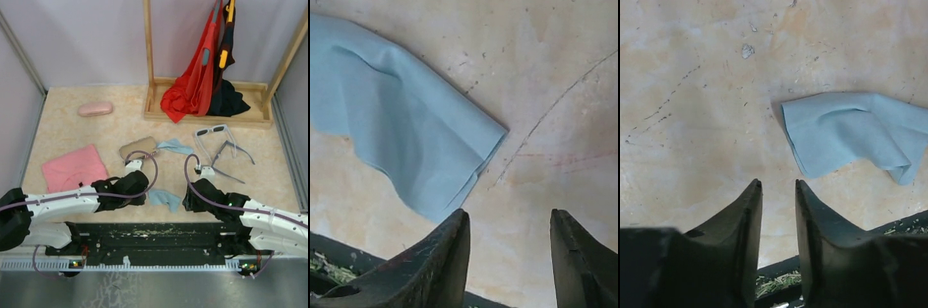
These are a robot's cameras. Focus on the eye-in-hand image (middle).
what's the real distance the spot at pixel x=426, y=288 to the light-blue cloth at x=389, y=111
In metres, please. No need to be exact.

Roughly 0.13 m

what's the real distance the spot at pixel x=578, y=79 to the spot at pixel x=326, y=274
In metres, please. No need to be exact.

Roughly 0.22 m

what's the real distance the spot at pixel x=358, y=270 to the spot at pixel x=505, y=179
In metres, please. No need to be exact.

Roughly 0.13 m

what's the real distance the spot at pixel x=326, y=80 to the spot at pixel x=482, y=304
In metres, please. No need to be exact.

Roughly 0.15 m

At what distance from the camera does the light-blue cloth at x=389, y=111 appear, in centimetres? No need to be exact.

Roughly 20 cm

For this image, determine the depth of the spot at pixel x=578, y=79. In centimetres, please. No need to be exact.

Roughly 16 cm

